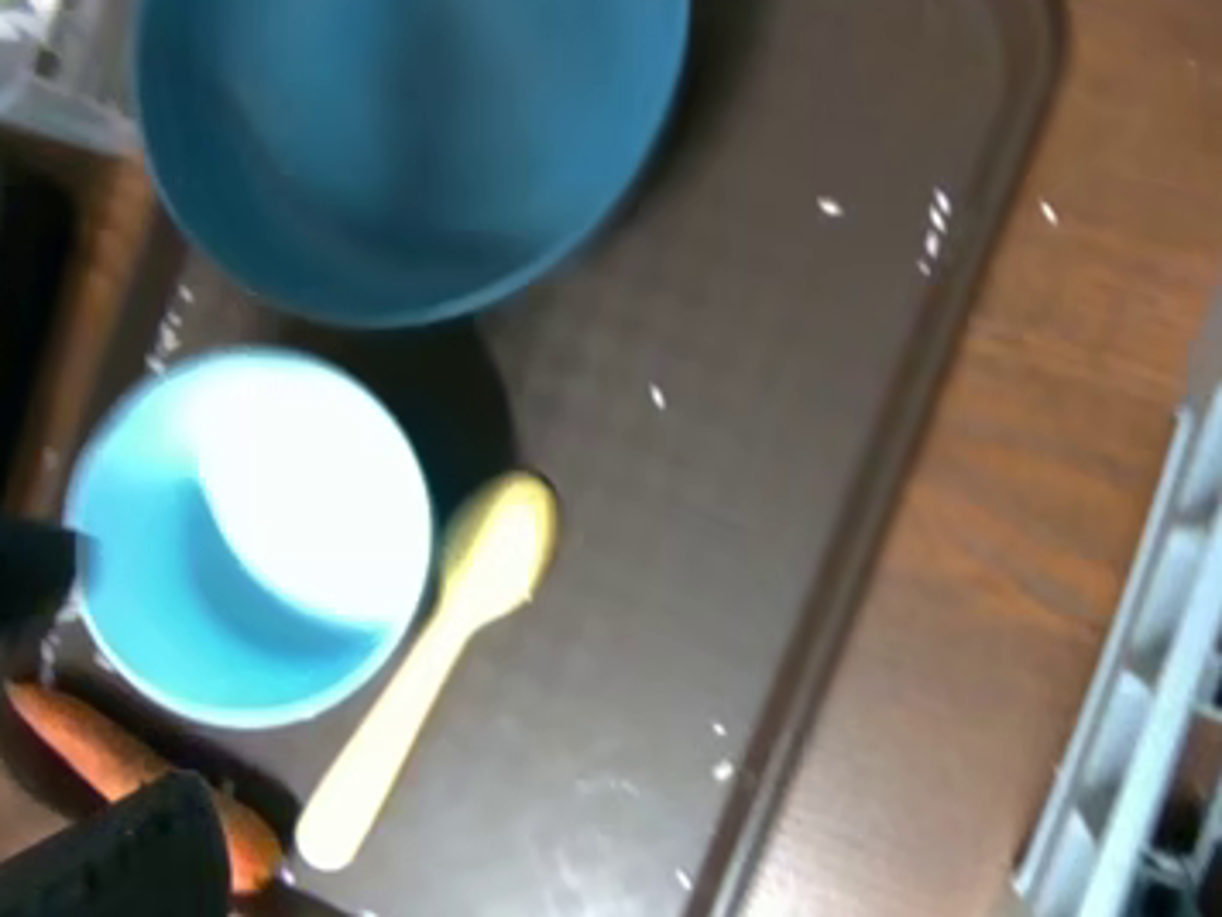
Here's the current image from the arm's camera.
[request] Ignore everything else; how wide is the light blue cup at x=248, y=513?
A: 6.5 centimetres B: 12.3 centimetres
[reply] B
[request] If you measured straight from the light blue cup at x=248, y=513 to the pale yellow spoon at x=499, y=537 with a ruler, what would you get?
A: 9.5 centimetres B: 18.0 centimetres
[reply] A
